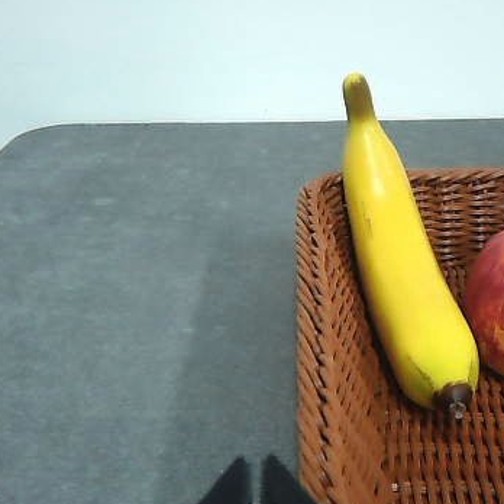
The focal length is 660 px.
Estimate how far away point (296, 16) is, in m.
0.644
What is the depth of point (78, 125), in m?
0.712
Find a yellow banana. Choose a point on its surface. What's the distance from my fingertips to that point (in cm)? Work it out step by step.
Where the fingertips would meet: pixel (262, 476), depth ≈ 12.3 cm
Yellow banana: pixel (425, 335), depth ≈ 27.5 cm
Ahead = object depth - fingertip depth = 27.5 - 12.3 = 15.2 cm
Right of the fingertips ≈ 6.9 cm
Down from the fingertips ≈ -2.3 cm
Straight-line distance = √(ahead² + right² + down²) = √(15.2² + 6.9² + (-2.3)²) = 16.9 cm
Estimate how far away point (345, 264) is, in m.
0.355
